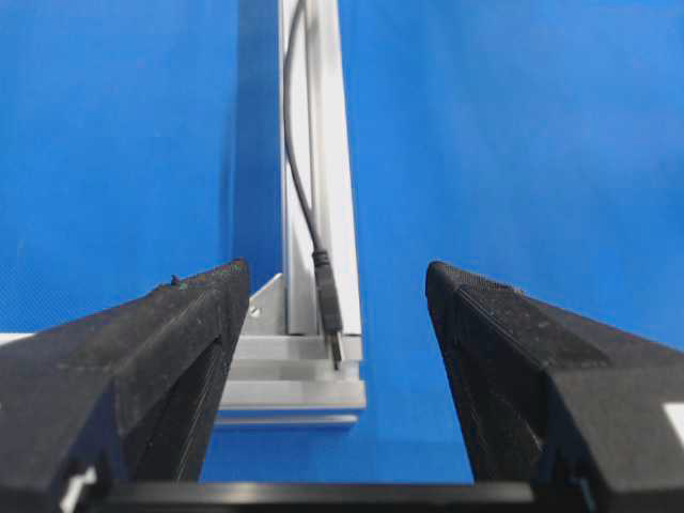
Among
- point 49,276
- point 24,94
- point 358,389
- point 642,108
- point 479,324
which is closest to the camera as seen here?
point 479,324

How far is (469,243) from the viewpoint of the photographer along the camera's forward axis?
0.351 meters

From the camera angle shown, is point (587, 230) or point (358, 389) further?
point (587, 230)

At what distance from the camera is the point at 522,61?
42.8cm

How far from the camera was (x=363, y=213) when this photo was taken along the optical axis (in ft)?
1.147

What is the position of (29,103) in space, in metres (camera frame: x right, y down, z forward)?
(-0.155, -0.077, 0.349)

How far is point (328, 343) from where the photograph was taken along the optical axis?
0.916 feet

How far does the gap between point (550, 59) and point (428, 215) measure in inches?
6.24

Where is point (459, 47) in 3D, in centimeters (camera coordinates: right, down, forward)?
(8.1, -12.8, 42.5)

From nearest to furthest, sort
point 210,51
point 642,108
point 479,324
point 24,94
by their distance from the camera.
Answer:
point 479,324
point 24,94
point 210,51
point 642,108

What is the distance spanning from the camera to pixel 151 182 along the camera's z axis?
337 millimetres

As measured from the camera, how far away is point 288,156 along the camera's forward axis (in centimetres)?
32.0

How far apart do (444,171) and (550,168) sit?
0.213 feet

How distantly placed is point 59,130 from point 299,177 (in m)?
0.129

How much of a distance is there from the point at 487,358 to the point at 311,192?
0.701 ft

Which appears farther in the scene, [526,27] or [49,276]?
[526,27]

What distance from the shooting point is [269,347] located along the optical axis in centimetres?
27.5

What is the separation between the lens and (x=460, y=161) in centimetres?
37.8

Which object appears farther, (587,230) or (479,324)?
(587,230)

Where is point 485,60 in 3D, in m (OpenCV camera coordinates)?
(0.097, -0.120, 0.423)

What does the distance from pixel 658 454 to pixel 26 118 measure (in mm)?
345

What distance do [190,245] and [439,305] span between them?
0.201 metres

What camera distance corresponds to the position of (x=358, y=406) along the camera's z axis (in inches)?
10.63
